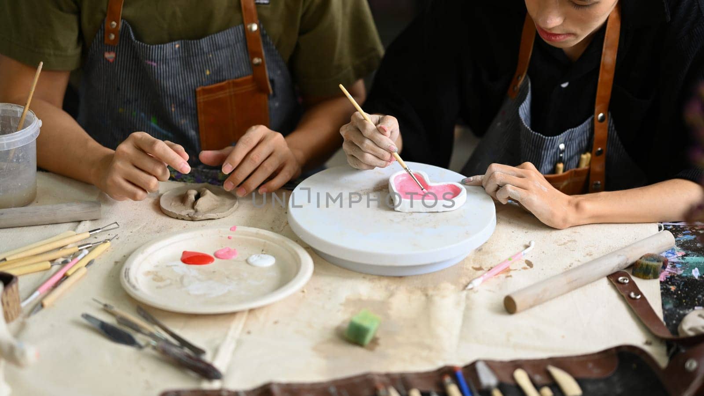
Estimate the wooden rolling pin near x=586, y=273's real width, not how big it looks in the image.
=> Probably around 0.9 inches.
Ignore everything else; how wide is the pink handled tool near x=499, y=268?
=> The pink handled tool near x=499, y=268: about 0.3 inches.
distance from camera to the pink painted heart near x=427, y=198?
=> It's 44.2 inches away.
